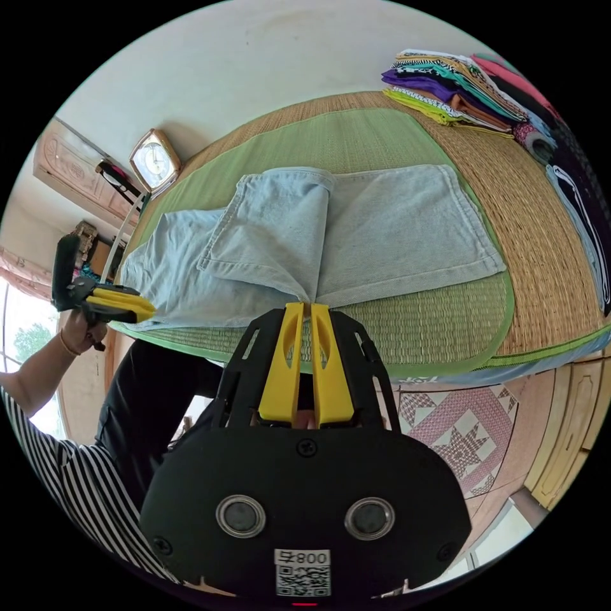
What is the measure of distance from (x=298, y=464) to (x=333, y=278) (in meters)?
0.174

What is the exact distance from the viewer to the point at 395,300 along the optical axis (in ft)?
0.544

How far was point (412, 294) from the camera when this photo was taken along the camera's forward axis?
0.528ft

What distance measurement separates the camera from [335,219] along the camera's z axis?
209mm

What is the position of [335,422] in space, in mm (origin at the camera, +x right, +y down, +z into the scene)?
(10, 42, 58)

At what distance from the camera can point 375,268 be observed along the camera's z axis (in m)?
0.177

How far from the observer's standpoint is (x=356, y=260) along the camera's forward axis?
187mm

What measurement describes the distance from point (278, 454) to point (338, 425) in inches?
1.02

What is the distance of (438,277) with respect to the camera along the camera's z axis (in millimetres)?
153

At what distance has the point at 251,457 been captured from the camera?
0.132 feet

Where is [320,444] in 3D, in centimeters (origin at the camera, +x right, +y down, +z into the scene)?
(0.4, 4.1, 4.5)

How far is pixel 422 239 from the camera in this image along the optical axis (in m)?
0.167

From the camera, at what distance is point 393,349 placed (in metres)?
0.156

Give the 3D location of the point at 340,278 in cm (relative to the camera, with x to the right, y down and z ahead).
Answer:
(3.5, -3.4, 18.8)
